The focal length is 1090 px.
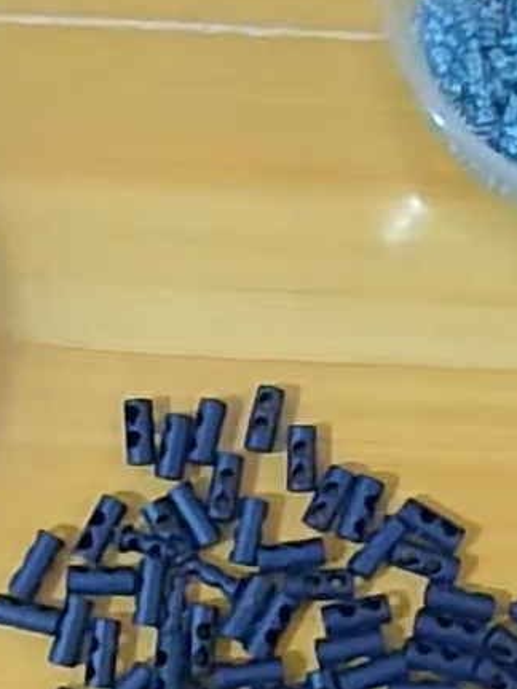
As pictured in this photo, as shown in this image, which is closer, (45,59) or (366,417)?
(366,417)

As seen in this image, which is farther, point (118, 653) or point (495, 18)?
point (495, 18)

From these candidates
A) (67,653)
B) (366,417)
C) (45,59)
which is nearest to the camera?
(67,653)

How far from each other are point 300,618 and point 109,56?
180mm

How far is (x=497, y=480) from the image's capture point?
0.304 metres

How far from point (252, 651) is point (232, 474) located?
1.87 inches

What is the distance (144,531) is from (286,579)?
4.0 centimetres

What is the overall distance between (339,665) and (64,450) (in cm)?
9.4

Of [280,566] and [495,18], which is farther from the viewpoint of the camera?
[495,18]

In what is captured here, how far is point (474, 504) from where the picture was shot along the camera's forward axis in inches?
11.85

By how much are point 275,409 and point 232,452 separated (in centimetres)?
1.7

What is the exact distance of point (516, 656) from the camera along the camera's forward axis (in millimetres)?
285

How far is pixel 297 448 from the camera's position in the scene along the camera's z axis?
29.7cm

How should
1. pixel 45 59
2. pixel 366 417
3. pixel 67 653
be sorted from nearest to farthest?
pixel 67 653, pixel 366 417, pixel 45 59

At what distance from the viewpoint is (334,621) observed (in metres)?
0.285

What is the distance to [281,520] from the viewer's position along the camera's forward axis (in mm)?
298

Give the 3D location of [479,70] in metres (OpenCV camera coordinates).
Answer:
(0.062, -0.076, 0.313)

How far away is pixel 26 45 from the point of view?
33.7 centimetres

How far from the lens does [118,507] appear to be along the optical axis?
0.957 ft

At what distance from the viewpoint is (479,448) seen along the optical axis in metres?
0.307

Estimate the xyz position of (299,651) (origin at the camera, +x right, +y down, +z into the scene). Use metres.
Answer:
(0.011, 0.082, 0.288)

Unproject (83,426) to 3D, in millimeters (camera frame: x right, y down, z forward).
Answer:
(-48, 23, 299)

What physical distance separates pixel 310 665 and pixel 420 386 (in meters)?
0.085
